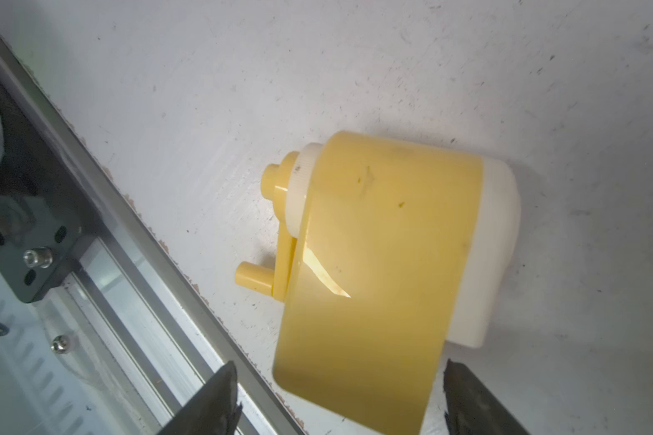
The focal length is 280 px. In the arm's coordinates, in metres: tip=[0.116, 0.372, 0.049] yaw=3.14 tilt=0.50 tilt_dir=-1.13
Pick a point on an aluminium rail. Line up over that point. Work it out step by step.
Aluminium rail: at (138, 241)
Where the gripper would land: (334, 374)
Error right in the image ≈ -0.118 m
Error up in the image ≈ 0.034 m
Image right, in the arm's axes = (cos(yaw), sin(yaw)) = (cos(3.14), sin(3.14)) = (-1.000, 0.002)
Image up, in the arm's axes = (-sin(yaw), cos(yaw)) = (-0.002, -1.000)
Move = error right · image right + error up · image up = -0.118 · (-1.000, 0.002) + 0.034 · (-0.002, -1.000) = (0.118, -0.034) m
Target = tip + move = (0.116, 0.372) + (0.118, -0.034) = (0.234, 0.338) m
Distance to move = √(0.118² + (-0.034)²) = 0.123 m
Lined up already (within 0.02 m)? 0.123 ≥ 0.02, so no
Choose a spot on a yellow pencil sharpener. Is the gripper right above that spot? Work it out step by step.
Yellow pencil sharpener: at (382, 266)
Where the gripper would land: (334, 374)
Error right in the image ≈ 0.015 m
Error up in the image ≈ 0.037 m
Image right, in the arm's axes = (cos(yaw), sin(yaw)) = (cos(3.14), sin(3.14)) = (-1.000, 0.002)
Image up, in the arm's axes = (-sin(yaw), cos(yaw)) = (-0.002, -1.000)
Move = error right · image right + error up · image up = 0.015 · (-1.000, 0.002) + 0.037 · (-0.002, -1.000) = (-0.015, -0.037) m
Target = tip + move = (0.116, 0.372) + (-0.015, -0.037) = (0.101, 0.335) m
Distance to move = √((-0.015)² + (-0.037)²) = 0.040 m
Lined up (within 0.02 m)? 0.040 ≥ 0.02, so no
